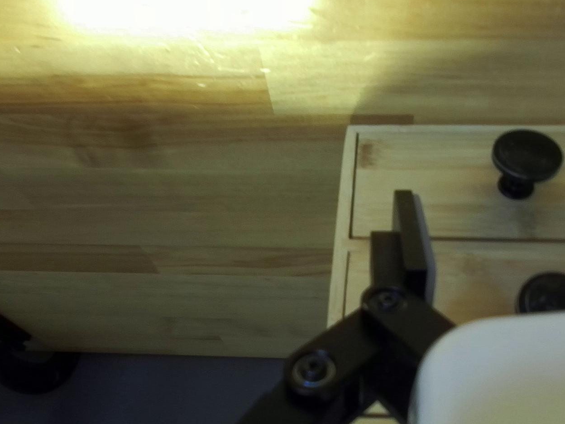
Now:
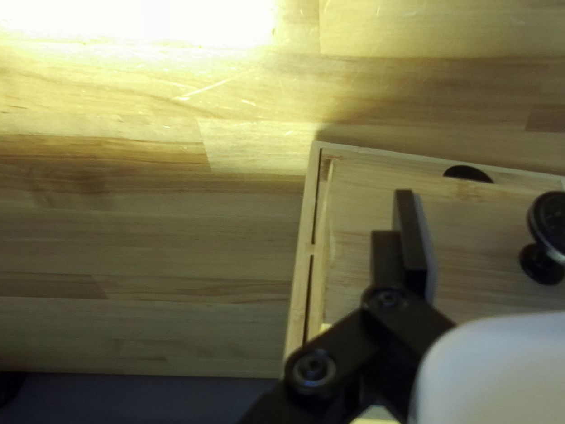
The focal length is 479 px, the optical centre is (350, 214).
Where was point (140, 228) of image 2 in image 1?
[192, 189]
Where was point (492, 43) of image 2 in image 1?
out of view
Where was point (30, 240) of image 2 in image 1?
[74, 207]
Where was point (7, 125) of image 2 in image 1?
[39, 63]
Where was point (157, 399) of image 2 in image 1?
[213, 380]
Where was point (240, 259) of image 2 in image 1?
[304, 224]
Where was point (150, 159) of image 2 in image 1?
[203, 100]
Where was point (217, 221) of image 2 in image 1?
[278, 178]
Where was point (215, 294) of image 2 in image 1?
[275, 266]
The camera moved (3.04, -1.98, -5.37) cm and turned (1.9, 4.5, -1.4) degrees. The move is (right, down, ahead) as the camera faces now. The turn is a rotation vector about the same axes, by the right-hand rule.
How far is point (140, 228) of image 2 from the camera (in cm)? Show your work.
Same point in image 1: (192, 189)
Lens distortion: small
Without the rotation = (192, 189) rotated by (-1.9, -4.5, 1.4) degrees = (150, 200)
Shift in y = 200 - 228 = -28 px
Pixels from centre = 200 - 214 = -14 px
Depth = (focal length · move down - pixels from centre · move ahead) / shift = (479 · (-1.98) - (-14) · (-5.37)) / (-28) = (-948.42 - 75.18) / (-28) = -1023.6 / (-28) = 36.6 cm
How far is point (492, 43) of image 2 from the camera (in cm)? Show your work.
Same point in image 1: out of view, so can't triangulate
Depth by eye ≈ 24.5 cm
